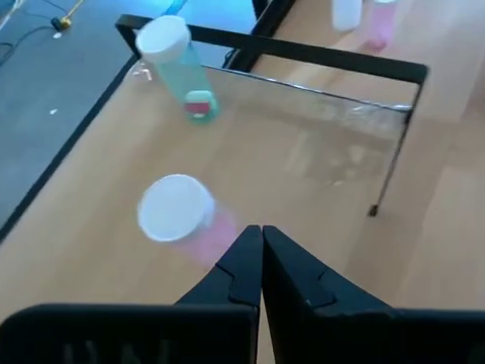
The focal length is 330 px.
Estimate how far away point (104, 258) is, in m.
0.19
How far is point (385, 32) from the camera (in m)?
0.38
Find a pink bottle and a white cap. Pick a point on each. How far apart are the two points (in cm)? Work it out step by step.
Pink bottle: pixel (380, 25), depth ≈ 37.0 cm
White cap: pixel (164, 34), depth ≈ 16.6 cm
Gap in the image plane ≈ 23.0 cm
Depth gap = 37.0 − 16.6 = 20.4 cm
Distance = √(gap in the image plane² + depth gap²) = √(23.0² + 20.4²) = 30.7 cm
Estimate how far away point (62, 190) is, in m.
0.22
